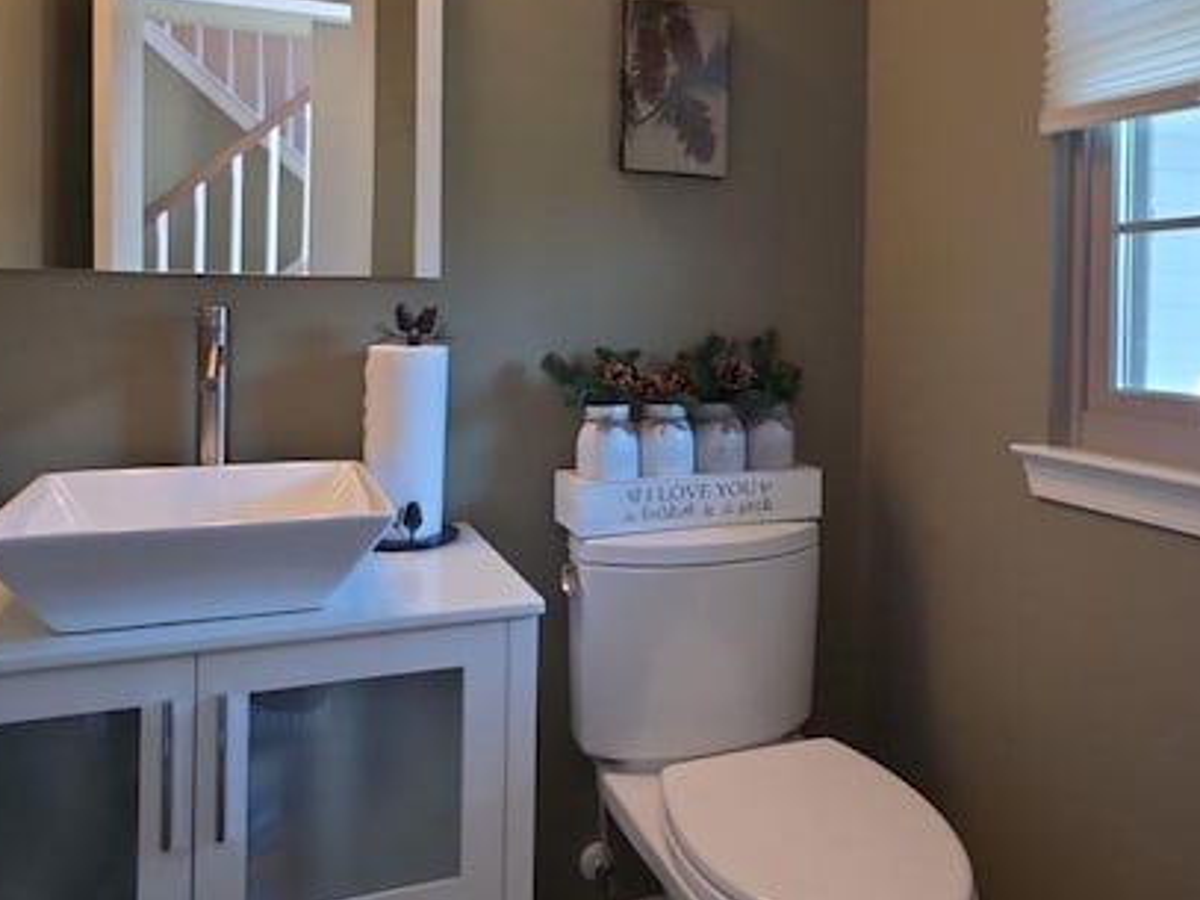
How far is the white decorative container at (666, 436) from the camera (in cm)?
161.8
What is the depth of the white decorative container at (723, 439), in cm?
166.7
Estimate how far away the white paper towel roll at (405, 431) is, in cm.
149.8
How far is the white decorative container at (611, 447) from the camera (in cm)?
157.4
